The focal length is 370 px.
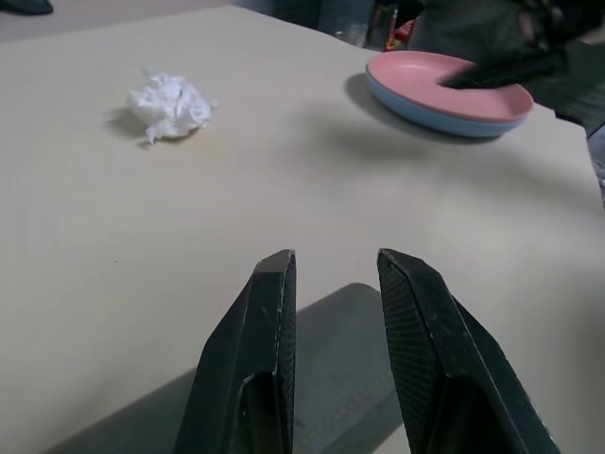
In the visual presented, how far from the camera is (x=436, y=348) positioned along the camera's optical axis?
0.199ft

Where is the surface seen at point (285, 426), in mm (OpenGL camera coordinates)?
(-3, -34, -64)

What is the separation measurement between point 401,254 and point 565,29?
24.7cm

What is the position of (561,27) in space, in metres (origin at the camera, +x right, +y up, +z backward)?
(0.167, 0.130, -0.237)

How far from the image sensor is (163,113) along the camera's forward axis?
28.7 cm

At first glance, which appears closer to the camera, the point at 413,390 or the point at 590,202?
the point at 413,390

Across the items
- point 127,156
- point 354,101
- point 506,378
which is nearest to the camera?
point 506,378

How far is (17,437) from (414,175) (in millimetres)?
300

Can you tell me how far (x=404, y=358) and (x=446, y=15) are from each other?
93.5 cm

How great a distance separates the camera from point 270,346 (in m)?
0.062

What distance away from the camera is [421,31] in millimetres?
853

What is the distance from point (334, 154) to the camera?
1.070ft

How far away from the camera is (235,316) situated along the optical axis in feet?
0.227

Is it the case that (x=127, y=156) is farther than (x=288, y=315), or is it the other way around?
(x=127, y=156)

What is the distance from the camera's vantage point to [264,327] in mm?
65

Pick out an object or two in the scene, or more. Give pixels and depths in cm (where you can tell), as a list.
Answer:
- pink plate (416, 78)
- blue plate (427, 112): 36.1 cm

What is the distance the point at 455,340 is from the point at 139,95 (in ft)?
0.970

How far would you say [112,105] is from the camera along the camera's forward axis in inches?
12.93
